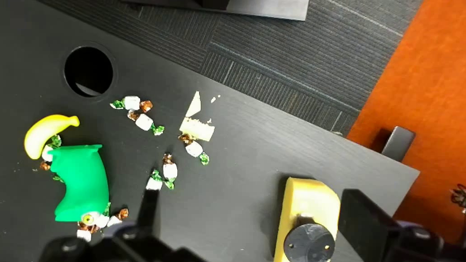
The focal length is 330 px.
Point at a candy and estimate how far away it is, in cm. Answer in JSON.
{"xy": [46, 154], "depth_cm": 51.7}
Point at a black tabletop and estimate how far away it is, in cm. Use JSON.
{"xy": [247, 149], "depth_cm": 52.1}
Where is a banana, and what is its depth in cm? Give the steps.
Location: (37, 134)
Edges: (25, 150), (67, 116)
Size in pixels = √((67 - 25)² + (150 - 116)²) = 54 px
Physical size ≈ 8.4 cm
Depth = focal length · physical size / size in pixels = 330 · 8.4 / 54 = 51.3 cm
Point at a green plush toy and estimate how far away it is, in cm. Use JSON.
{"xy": [86, 181], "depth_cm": 48.4}
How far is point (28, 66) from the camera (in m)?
0.493
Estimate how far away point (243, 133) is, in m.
0.514
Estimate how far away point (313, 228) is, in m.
0.461
